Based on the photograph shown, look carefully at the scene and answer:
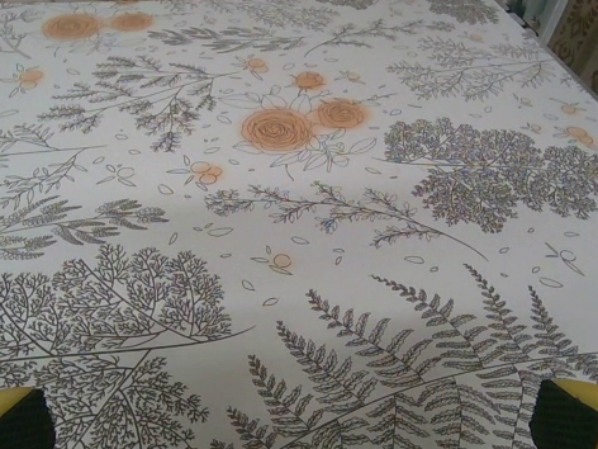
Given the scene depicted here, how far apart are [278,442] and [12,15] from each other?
347mm

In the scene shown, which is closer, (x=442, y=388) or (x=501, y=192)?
(x=442, y=388)

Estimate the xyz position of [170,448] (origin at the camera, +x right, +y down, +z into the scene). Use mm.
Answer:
(-42, 73, 160)

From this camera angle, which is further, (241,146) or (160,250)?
(241,146)

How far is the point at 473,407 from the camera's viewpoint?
178 mm

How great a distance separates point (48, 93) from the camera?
28.6 cm

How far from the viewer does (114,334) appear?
185mm

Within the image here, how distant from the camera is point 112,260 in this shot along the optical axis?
20.8cm

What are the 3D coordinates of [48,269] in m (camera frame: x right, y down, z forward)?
(-0.104, 0.019, 0.203)

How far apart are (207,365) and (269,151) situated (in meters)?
0.12

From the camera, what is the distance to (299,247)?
22.1cm

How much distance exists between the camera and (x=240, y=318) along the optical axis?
19.4cm

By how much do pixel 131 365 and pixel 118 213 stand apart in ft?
0.26

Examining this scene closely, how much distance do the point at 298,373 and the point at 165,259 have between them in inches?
2.97

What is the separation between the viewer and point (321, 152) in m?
0.27

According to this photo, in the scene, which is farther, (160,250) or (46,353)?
(160,250)

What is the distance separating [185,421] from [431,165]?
0.18 metres

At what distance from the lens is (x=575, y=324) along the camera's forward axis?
20.5cm

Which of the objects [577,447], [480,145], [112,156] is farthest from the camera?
[480,145]

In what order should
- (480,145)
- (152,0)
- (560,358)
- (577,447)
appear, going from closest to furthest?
1. (577,447)
2. (560,358)
3. (480,145)
4. (152,0)

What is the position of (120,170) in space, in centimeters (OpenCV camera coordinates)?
(-9.0, -2.7, 24.6)

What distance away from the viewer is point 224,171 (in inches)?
9.87

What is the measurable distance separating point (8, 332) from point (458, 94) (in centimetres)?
27.9
